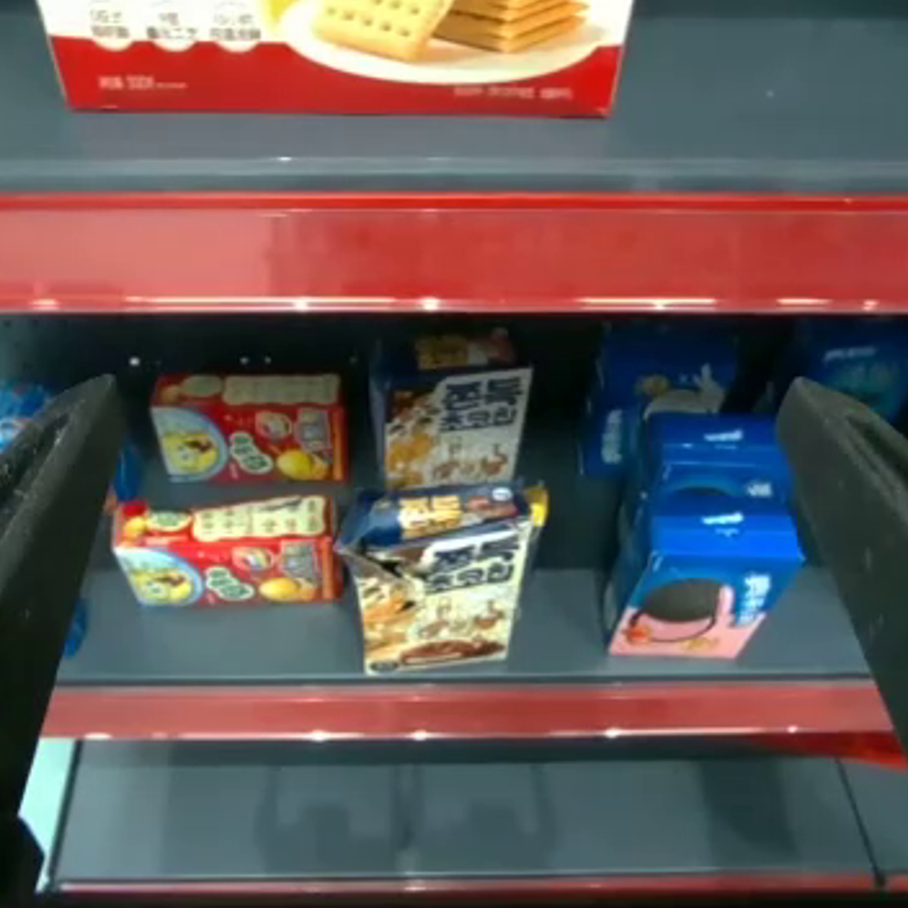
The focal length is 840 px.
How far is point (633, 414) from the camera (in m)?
0.634
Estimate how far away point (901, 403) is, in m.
0.645
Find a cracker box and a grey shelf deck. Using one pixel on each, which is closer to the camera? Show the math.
Cracker box: pixel (450, 380), depth ≈ 55.7 cm
Grey shelf deck: pixel (806, 83), depth ≈ 31.3 cm
Comparison: 31.3 < 55.7
Closer to the camera: grey shelf deck
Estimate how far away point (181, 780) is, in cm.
85.9
